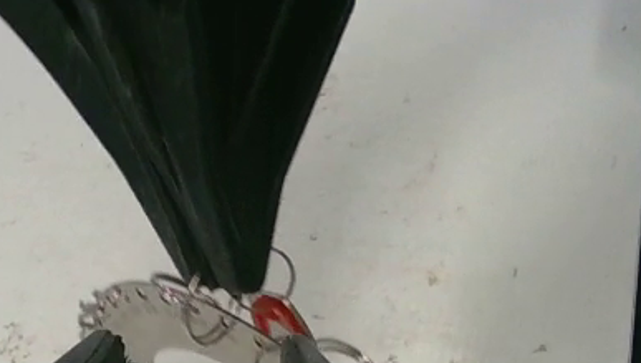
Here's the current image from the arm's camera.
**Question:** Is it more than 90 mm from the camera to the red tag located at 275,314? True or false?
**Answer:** true

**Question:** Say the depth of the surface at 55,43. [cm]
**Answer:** 14.0 cm

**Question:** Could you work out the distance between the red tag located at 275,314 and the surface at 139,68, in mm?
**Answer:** 71 mm

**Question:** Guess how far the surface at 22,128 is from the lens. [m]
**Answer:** 0.636 m

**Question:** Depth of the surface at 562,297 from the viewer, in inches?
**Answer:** 14.7 in

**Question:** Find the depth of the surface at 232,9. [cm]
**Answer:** 15.0 cm

